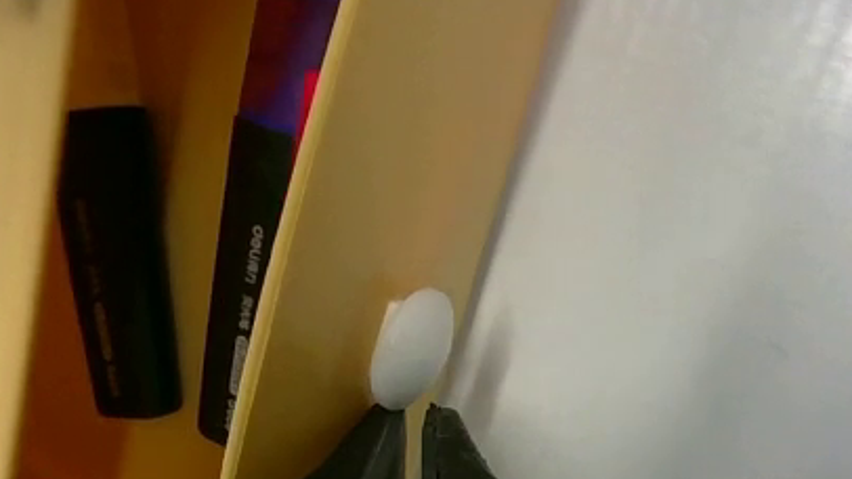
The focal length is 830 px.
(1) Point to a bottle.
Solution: Not in the image.
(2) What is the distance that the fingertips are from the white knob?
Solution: 1.6 cm.
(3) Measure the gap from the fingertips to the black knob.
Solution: Black knob not found.
